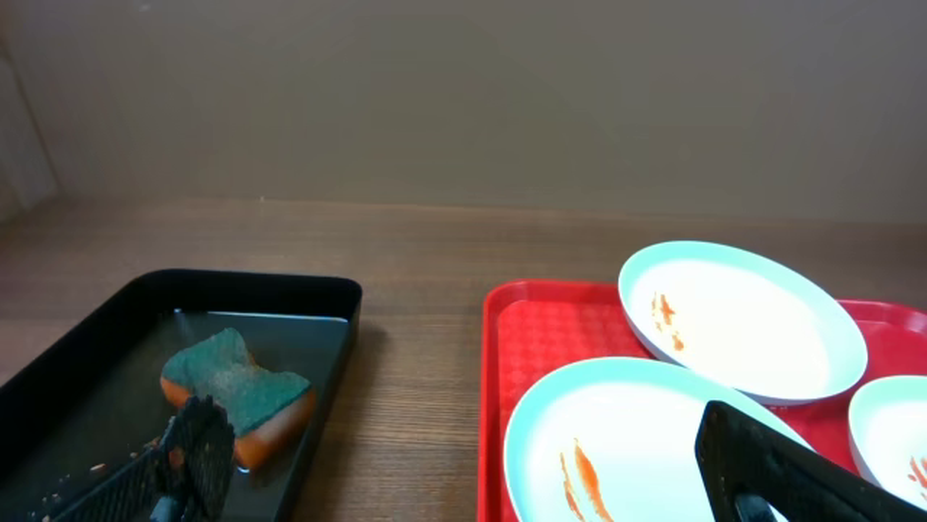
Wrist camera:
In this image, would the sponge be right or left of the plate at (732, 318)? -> left
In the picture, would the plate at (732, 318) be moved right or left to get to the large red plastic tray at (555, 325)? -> left
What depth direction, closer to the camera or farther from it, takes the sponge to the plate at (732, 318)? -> farther
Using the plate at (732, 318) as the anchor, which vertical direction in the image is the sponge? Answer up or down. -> down
